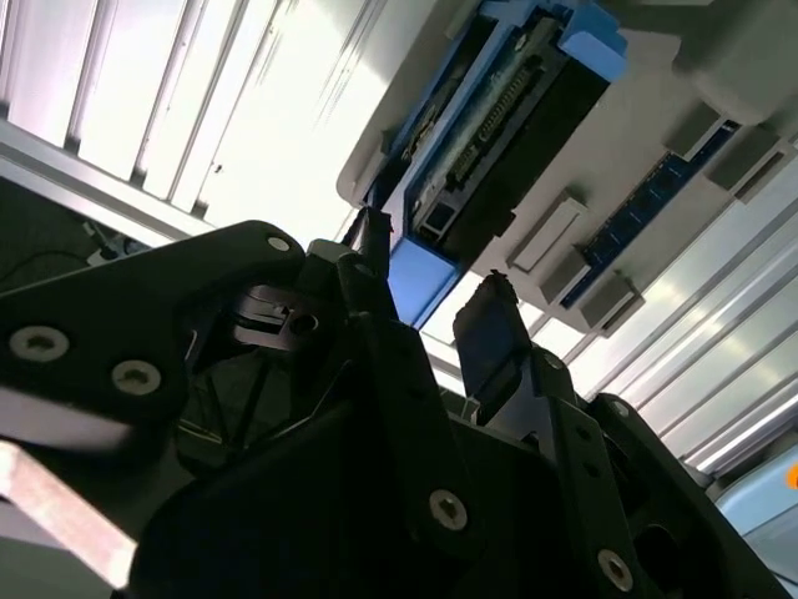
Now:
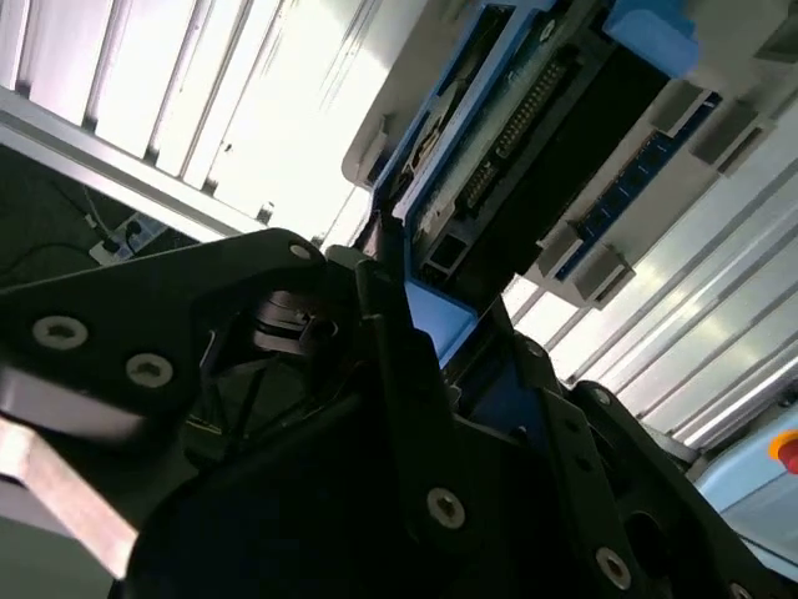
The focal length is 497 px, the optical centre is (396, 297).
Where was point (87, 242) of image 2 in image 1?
[85, 250]
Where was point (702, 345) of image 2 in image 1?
[716, 369]
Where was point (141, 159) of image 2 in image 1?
[127, 181]
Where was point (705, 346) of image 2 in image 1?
[718, 371]
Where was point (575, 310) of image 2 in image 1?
[583, 335]
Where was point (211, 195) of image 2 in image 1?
[201, 218]
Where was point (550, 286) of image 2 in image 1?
[556, 313]
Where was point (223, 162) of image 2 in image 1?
[214, 184]
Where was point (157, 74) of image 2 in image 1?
[142, 93]
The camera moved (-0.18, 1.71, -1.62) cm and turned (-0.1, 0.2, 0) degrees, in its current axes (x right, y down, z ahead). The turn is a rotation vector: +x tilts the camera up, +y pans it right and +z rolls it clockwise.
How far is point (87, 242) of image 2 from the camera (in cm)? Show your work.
In image 1: (85, 250)
Lens distortion: small
With the camera's turn undone = (85, 250) rotated by (0.1, -0.2, 0) degrees = (83, 249)
Parallax in y = 249 - 242 = 7 px, too small to triangulate
Estimated depth ≈ 125.7 cm
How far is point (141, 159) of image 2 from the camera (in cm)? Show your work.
In image 1: (127, 181)
Lens distortion: small
With the camera's turn undone = (127, 181) rotated by (0.1, -0.2, 0) degrees = (125, 180)
Parallax in y = 180 - 159 = 21 px
Pixels from centre = 180 - 297 = -117 px
Depth = (focal length × move down - pixels from centre × move ahead) / parallax = (497 × 1.71 - (-117) × (-1.62)) / 21 = (849.87 - 189.54) / 21 = 660.33 / 21 = 31.4 cm
